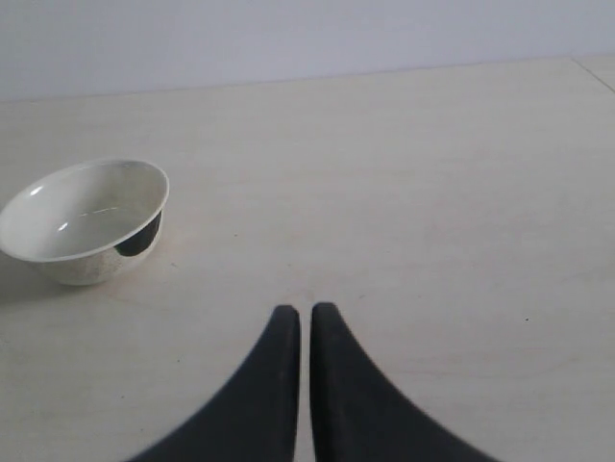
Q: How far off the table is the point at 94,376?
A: About 0.0 centimeters
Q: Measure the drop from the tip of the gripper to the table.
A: About 16.2 centimeters
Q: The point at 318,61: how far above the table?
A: About 2.4 centimeters
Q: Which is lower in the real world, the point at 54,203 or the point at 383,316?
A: The point at 383,316
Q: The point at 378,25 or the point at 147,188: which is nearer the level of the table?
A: The point at 147,188
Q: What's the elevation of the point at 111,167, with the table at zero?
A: About 5.2 centimeters
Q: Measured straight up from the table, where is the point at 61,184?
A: About 5.0 centimeters
